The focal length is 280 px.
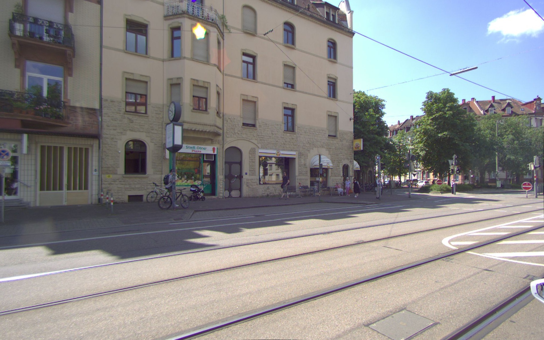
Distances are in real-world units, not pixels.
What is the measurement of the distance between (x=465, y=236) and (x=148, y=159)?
52.8 ft

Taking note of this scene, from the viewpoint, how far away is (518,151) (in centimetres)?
4977

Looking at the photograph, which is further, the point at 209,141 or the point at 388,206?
the point at 209,141

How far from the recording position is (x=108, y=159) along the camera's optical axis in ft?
51.7

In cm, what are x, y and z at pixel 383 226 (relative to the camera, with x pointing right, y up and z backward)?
(325, -156, -825)

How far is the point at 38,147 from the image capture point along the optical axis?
14222mm

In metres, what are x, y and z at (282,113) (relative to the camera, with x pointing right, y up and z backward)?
(0.71, 4.70, -23.23)

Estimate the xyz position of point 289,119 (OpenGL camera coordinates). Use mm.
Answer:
(1332, 4350, -23810)

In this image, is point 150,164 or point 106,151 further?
point 150,164

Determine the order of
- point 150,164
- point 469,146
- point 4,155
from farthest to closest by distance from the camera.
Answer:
point 469,146 → point 150,164 → point 4,155

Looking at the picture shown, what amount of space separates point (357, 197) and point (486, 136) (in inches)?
1150

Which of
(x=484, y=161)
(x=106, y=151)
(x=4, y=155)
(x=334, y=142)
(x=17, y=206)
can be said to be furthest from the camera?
(x=484, y=161)

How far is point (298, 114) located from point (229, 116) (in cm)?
643

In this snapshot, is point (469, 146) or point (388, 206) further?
point (469, 146)

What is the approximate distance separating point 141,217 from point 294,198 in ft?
33.2

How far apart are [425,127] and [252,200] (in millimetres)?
28949

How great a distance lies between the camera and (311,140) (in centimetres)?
2449

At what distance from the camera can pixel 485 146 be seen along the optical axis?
1597 inches

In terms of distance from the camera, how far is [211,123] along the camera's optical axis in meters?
18.1

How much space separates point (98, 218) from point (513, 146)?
5705 centimetres

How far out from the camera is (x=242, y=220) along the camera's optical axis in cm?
1065

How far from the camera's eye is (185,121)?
56.2 ft

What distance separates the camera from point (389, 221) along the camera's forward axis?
30.3ft
